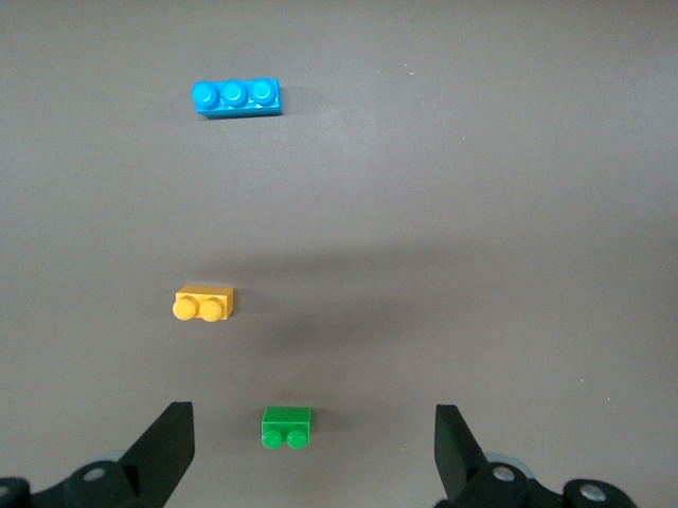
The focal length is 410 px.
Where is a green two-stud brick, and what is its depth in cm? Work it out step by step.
Position in the image: (288, 428)
Edge pixels: (261, 428), (310, 428)
Apparent span = 310 - 261 = 49 px
Actual span ~ 6.5 cm
Depth = focal length * actual span / apparent span = 410 * 6.5 / 49 = 54.4 cm
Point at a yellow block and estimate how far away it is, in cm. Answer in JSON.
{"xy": [203, 305], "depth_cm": 48.5}
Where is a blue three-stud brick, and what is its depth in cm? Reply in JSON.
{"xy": [237, 97], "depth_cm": 44.6}
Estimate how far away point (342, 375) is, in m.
0.57
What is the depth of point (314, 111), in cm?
49.9
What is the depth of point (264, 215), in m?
0.52
